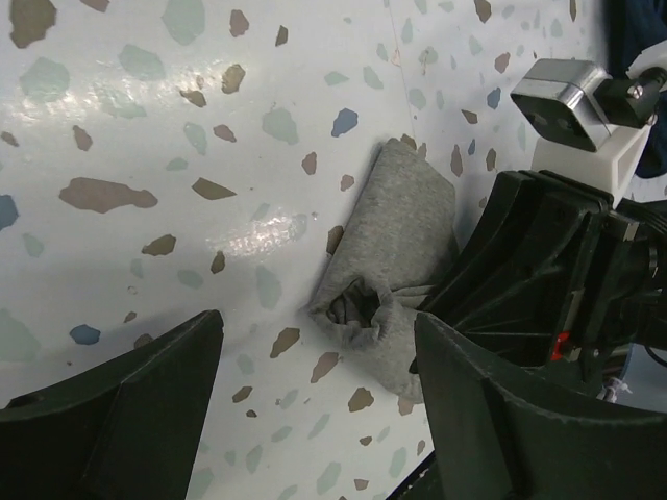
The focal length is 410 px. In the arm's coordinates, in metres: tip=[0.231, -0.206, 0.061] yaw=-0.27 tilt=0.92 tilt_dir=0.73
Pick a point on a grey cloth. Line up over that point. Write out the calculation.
Grey cloth: at (397, 247)
Where the gripper would land: (257, 295)
Offset right in the image ≈ 0.082 m
Offset up in the image ≈ 0.020 m
Image right, in the arm's axes = (cos(yaw), sin(yaw)) = (cos(-0.27), sin(-0.27)) = (0.964, -0.267)
Image up, in the arm's axes = (-sin(yaw), cos(yaw)) = (0.267, 0.964)
Move = offset right · image right + offset up · image up = 0.082 · (0.964, -0.267) + 0.020 · (0.267, 0.964) = (0.084, -0.003) m
Goal = tip + move = (0.231, -0.206) + (0.084, -0.003) = (0.315, -0.209) m
Length of the move = √(0.084² + (-0.003)²) = 0.084 m
Already lined up (within 0.02 m)? 0.084 ≥ 0.02, so no
